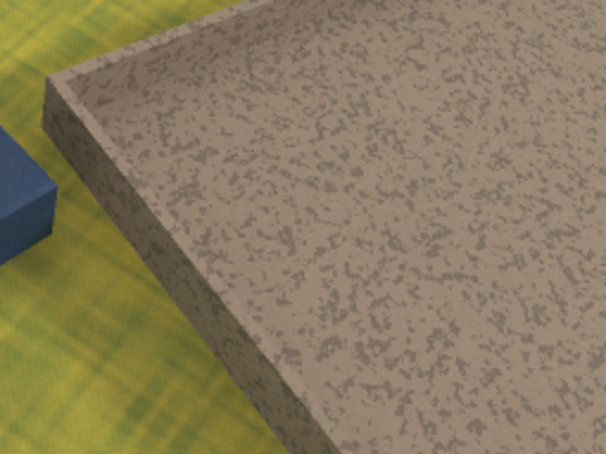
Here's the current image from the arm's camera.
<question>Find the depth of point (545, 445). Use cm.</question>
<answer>24.1</answer>
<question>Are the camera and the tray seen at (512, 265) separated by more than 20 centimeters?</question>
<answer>yes</answer>
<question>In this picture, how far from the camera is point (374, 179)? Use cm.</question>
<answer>27.5</answer>
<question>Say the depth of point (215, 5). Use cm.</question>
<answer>30.2</answer>
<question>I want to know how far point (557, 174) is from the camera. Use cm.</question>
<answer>30.0</answer>
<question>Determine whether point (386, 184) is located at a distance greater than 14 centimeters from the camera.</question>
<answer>yes</answer>
